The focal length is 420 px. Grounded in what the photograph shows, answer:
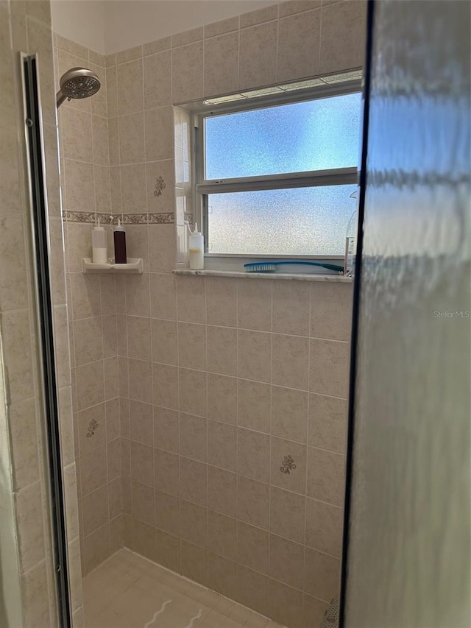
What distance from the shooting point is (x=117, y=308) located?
1.96 metres

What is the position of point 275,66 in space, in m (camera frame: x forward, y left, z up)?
(1.44, -0.14, 0.84)

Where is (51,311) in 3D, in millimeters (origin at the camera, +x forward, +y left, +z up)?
(866, 374, 5)

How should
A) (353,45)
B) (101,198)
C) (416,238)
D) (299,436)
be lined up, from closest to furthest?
(416,238) < (353,45) < (299,436) < (101,198)

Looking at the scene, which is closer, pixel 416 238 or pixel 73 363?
pixel 416 238

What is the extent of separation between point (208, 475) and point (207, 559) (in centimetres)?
39

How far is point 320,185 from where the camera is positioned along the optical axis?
1.55 m

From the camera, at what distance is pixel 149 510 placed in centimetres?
200

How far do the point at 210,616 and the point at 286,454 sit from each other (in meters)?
0.77

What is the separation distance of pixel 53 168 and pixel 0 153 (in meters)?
0.10

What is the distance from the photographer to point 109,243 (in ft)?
6.15

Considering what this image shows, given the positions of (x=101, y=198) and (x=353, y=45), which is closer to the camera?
(x=353, y=45)

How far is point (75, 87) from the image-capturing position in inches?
50.3

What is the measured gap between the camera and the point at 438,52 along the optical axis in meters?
0.27

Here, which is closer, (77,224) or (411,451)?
(411,451)

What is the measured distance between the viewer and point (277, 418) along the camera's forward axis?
5.24 ft

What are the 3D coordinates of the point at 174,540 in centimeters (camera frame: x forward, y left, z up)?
(194, 28, -103)

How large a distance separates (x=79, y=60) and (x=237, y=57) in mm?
666

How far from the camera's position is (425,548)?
306 mm

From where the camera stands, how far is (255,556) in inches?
67.7

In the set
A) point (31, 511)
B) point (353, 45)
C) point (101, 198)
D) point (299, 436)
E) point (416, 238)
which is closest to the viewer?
point (416, 238)

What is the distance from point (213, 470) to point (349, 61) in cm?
158

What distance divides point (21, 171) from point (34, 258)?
0.16m
